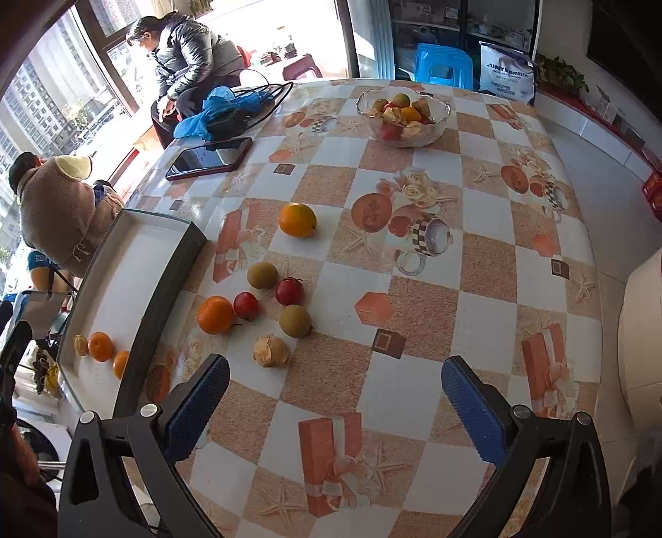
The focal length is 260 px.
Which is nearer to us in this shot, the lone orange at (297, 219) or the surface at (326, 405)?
The surface at (326, 405)
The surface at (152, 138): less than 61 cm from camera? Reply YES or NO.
NO
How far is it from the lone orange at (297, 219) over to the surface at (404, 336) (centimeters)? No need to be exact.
About 14 cm
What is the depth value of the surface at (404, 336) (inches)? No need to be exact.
About 8 in
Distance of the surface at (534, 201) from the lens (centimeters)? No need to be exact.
About 23 cm
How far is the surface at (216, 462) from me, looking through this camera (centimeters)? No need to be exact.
About 17 cm
